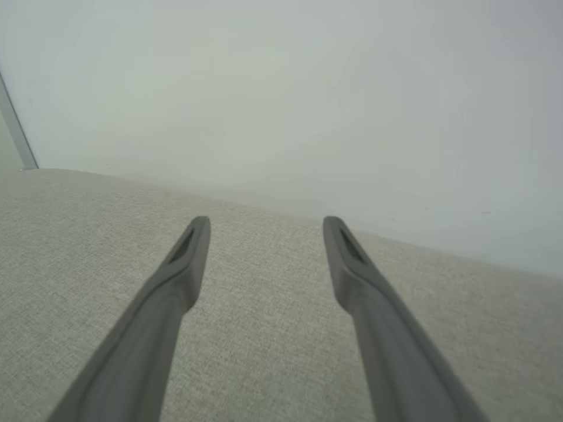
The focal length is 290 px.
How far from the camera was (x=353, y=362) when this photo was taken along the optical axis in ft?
0.543

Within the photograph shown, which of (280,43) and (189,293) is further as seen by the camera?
(280,43)

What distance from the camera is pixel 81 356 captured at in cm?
16.0

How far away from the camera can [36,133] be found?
739 millimetres

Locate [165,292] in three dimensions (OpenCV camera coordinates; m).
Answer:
(-0.030, 0.021, 0.073)

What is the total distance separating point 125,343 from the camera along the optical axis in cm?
5.9

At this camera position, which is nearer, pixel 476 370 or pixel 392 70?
pixel 476 370

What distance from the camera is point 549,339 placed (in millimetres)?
184

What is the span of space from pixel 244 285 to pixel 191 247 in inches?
5.37

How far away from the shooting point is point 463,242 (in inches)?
16.11

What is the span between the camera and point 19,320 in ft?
0.589

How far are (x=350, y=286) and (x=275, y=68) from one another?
394 mm

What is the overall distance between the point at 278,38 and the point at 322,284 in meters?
0.336

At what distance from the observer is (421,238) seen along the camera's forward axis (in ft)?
1.416

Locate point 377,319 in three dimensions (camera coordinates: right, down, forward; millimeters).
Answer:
(23, 26, 70)

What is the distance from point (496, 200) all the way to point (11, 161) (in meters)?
1.098

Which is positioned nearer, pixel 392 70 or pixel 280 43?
pixel 392 70
